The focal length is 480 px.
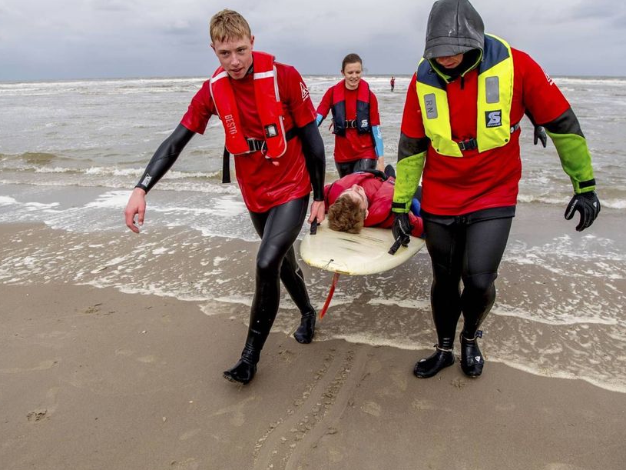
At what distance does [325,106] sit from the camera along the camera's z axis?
5906mm

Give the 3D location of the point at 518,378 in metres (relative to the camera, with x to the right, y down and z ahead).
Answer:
(1.29, 0.90, 3.12)

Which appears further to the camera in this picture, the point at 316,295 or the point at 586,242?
the point at 586,242

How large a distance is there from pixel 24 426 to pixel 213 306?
170 cm

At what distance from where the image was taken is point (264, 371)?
3.18 metres

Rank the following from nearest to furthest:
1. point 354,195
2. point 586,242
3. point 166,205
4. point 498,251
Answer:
point 498,251
point 354,195
point 586,242
point 166,205

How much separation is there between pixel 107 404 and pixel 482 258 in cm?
235

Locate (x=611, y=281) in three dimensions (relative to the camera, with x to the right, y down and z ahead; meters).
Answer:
(2.69, 0.41, 4.52)

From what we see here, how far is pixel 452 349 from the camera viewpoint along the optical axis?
3.24 m

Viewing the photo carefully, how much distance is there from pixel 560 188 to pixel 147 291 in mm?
7056

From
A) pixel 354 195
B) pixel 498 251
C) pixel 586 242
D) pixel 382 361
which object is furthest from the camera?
pixel 586 242

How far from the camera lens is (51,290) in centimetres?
430

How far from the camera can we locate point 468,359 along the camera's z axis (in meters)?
3.11

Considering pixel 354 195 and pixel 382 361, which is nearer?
pixel 382 361

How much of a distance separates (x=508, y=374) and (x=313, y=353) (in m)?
1.27

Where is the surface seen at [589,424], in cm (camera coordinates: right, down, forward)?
(149, 102, 271)

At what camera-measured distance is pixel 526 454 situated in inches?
98.4

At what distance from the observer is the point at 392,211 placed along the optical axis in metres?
3.26

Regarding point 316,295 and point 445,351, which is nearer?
point 445,351

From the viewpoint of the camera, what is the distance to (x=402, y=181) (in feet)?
10.0

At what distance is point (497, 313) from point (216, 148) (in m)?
10.2

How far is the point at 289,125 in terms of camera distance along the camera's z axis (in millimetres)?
3022

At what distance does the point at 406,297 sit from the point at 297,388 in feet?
5.23
